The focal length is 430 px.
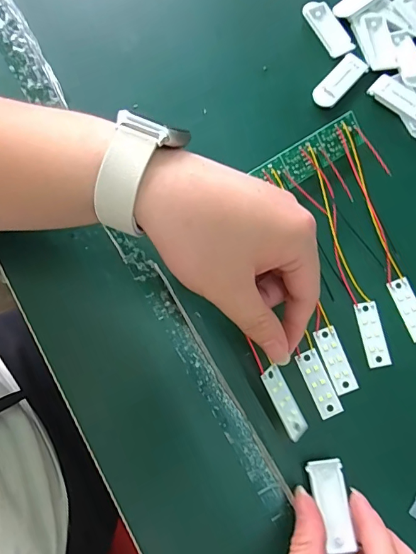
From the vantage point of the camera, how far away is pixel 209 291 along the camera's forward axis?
22.9 centimetres

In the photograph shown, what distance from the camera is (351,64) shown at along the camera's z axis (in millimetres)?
357

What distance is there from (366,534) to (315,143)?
0.261 meters

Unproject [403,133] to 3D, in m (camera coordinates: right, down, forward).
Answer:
(0.158, -0.116, 0.347)

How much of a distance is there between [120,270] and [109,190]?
0.115m

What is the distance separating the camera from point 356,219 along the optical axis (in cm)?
32.5

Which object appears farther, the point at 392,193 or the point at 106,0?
the point at 106,0

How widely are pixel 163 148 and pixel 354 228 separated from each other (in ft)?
0.586

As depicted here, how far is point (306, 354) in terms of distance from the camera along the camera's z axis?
11.96 inches

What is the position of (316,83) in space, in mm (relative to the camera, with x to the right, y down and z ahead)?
(89, -159, 354)

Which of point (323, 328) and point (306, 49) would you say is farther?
point (306, 49)

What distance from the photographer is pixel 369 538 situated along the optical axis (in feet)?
0.770

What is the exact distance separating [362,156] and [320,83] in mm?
72

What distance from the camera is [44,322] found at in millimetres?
315

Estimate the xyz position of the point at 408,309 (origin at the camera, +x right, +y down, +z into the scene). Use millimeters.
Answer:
(147, 24, 314)

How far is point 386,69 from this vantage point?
35.5 centimetres

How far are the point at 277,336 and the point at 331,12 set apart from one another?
0.980 feet

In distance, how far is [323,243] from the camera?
31.9cm

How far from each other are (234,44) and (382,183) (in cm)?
16.8

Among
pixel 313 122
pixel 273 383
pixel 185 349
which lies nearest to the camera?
pixel 273 383

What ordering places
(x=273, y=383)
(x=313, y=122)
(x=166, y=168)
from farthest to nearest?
1. (x=313, y=122)
2. (x=273, y=383)
3. (x=166, y=168)

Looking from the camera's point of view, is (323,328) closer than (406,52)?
Yes

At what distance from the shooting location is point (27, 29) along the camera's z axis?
0.357 metres
